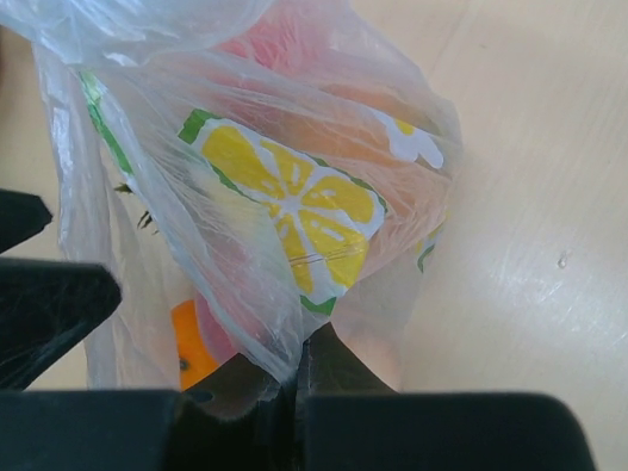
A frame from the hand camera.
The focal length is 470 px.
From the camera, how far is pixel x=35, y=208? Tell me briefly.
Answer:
The depth of pixel x=35, y=208 is 18.9 cm.
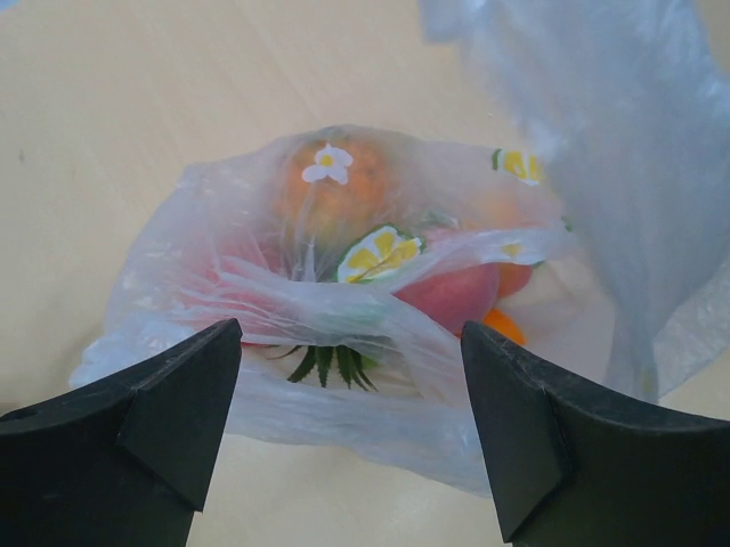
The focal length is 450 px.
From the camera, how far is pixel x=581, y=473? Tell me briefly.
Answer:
The depth of pixel x=581, y=473 is 6.8 cm.
